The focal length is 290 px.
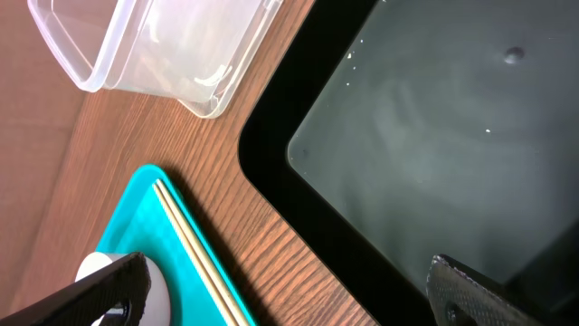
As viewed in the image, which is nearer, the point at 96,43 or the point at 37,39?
the point at 96,43

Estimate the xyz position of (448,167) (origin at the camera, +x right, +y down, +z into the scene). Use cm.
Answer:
(8.8, 0.3, 16.0)

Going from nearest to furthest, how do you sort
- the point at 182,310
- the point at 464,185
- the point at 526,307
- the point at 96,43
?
the point at 526,307, the point at 464,185, the point at 96,43, the point at 182,310

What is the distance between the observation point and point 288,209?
175 millimetres

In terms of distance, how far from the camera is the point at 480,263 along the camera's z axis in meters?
0.149

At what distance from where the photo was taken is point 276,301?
0.222m

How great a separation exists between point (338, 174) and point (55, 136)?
0.486 m

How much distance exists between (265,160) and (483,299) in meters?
0.152

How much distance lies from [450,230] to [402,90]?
3.32 inches

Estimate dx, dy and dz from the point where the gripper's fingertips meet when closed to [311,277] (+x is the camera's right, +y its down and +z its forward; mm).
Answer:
(18, 46, 111)

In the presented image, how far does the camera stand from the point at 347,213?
7.55 inches

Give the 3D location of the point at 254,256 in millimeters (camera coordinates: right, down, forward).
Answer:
(-26, 76, 237)

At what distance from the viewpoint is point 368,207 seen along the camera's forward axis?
0.184 metres

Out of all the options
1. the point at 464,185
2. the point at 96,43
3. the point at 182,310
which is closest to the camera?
the point at 464,185

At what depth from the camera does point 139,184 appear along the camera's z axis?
321mm

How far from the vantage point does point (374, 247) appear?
18.0cm

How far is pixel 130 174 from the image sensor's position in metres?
0.358

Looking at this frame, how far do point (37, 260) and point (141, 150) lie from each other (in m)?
0.392

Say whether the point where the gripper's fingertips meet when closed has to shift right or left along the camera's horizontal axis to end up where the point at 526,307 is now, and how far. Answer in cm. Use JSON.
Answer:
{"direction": "right", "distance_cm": 5.1}

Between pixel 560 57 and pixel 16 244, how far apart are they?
76.7 centimetres

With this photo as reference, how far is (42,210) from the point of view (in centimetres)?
52.6

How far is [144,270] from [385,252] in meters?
0.135

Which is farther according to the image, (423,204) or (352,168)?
(352,168)

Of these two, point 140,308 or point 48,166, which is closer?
point 140,308

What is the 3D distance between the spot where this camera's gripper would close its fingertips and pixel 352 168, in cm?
11.0

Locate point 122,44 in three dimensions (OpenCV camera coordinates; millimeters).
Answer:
(-98, -70, 174)

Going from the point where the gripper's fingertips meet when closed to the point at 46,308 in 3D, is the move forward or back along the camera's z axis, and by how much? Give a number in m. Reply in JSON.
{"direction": "back", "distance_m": 0.035}
